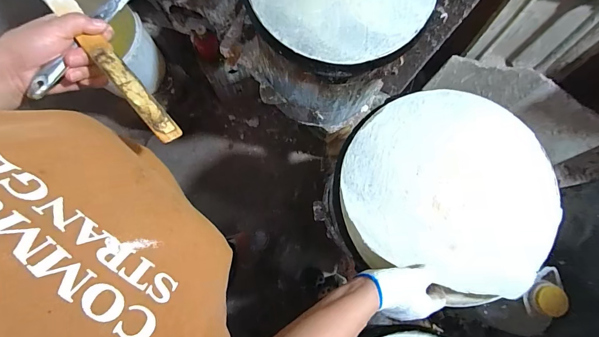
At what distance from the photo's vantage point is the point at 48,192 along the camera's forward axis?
0.731 feet

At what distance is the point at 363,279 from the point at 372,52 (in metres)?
0.395

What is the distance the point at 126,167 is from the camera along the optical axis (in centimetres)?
31.3

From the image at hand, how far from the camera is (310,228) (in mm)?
1245

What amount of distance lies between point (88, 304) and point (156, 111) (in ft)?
0.717

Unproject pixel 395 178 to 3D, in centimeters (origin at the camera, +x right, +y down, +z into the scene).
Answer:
(16.6, 1.8, 56.1)

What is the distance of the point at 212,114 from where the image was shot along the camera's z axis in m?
1.358

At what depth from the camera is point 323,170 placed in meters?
1.306

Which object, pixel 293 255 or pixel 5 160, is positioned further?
pixel 293 255

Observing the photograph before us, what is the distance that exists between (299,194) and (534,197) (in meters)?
0.813

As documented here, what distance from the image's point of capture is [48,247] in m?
0.195

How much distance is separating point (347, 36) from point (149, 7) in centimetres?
71.1

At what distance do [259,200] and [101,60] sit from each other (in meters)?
0.948

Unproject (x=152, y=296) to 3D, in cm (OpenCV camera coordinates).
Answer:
(-10.8, 9.4, 22.9)

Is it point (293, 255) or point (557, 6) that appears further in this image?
point (293, 255)

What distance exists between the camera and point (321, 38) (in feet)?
1.963

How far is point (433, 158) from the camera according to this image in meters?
0.570

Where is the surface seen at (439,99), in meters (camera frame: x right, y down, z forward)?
(0.246, -0.121, 0.577)

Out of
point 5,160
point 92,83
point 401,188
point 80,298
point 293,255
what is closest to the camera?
point 80,298

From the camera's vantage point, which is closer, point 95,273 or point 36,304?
point 36,304

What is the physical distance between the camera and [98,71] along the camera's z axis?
1.189 feet

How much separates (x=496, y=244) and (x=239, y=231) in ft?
2.940

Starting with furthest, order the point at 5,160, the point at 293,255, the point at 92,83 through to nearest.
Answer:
the point at 293,255
the point at 92,83
the point at 5,160
